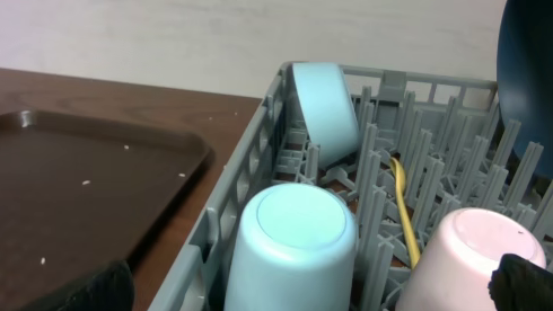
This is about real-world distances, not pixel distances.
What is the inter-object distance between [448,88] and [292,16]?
25.3cm

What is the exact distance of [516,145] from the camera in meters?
0.379

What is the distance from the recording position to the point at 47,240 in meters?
0.334

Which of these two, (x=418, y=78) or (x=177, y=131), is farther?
(x=177, y=131)

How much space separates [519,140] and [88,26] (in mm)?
665

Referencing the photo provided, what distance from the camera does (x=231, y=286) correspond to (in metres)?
0.191

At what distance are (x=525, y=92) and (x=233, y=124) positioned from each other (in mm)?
380

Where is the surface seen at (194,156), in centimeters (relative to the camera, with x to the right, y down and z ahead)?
(-10.0, 0.1, 46.5)

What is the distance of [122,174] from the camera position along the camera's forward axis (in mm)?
425

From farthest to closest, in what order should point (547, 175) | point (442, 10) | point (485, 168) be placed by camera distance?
point (442, 10)
point (485, 168)
point (547, 175)

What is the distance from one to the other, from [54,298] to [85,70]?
69.5 cm

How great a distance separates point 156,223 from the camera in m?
0.358

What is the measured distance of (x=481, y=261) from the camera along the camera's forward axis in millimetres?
182

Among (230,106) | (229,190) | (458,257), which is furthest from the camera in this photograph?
(230,106)

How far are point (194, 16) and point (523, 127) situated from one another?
1.607 ft

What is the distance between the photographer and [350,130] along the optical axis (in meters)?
0.360

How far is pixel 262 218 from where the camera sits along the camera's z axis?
0.576 feet

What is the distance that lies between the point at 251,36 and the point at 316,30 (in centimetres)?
10.5

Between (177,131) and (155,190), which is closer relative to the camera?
(155,190)

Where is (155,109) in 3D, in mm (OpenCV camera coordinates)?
(-185, -70, 579)

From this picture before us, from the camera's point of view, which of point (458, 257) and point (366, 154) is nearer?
point (458, 257)

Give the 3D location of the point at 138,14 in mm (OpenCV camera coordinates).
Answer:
(-222, -229, 608)

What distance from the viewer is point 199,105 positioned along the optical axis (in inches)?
23.56
